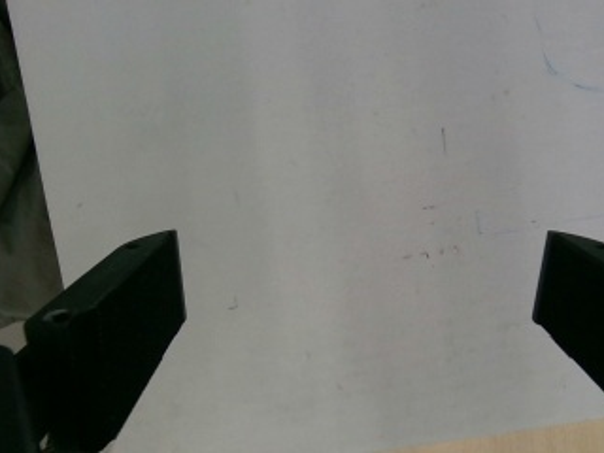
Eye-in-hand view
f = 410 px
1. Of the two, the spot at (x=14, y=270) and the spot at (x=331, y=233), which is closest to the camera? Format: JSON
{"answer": "spot at (x=331, y=233)"}
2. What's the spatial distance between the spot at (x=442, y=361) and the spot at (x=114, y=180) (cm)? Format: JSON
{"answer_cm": 22.2}
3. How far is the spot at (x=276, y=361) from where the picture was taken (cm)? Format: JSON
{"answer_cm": 24.6}
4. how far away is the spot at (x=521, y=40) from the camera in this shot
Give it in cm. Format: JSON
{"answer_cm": 22.8}
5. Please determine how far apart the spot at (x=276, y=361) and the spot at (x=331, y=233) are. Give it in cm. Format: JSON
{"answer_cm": 8.4}
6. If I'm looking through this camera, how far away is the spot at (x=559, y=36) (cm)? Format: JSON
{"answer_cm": 22.7}
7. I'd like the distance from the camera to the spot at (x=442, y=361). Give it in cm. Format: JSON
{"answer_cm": 24.0}
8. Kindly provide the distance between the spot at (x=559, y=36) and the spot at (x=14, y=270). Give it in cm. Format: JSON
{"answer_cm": 42.6}
